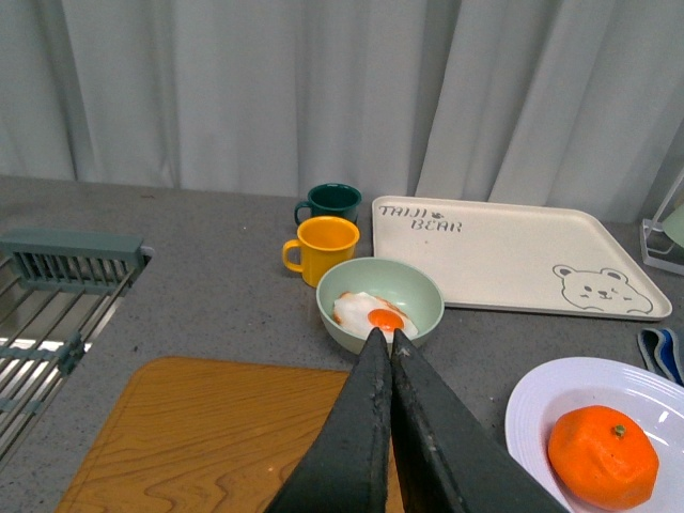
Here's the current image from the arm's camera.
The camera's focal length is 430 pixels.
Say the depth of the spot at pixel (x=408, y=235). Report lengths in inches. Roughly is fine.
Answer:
26 in
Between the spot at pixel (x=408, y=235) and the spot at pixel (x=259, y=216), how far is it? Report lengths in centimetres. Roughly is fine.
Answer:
24 cm
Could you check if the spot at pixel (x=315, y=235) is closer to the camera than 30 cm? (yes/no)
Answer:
no
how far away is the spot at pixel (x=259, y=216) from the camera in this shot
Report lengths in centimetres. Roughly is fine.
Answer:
68 cm
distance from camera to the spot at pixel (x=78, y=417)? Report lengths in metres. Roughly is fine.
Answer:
0.37 m
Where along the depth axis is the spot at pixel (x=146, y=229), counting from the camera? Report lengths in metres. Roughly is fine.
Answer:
0.64 m
